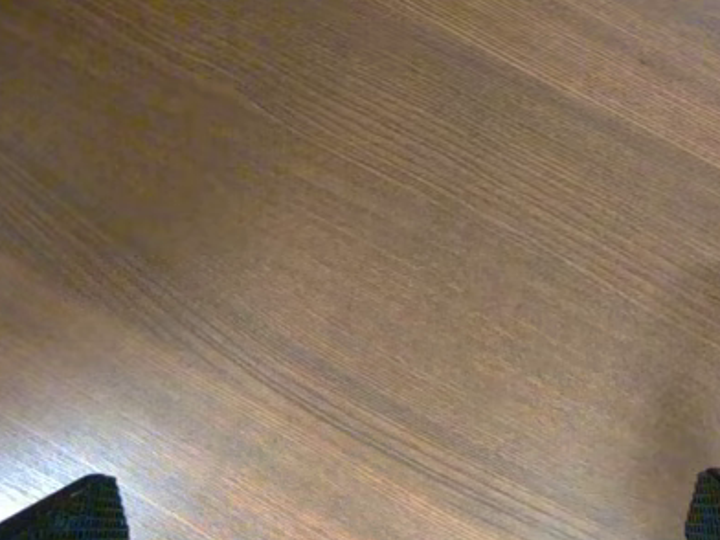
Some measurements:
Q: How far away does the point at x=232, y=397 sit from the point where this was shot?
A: 41 centimetres.
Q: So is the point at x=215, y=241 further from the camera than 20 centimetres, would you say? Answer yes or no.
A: Yes.
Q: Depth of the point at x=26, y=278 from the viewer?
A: 45 centimetres.
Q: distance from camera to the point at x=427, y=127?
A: 41 centimetres.
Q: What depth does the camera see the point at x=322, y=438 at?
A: 40 centimetres.
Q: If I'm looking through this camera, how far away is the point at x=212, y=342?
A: 42 centimetres.
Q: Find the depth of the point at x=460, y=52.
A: 41 centimetres.
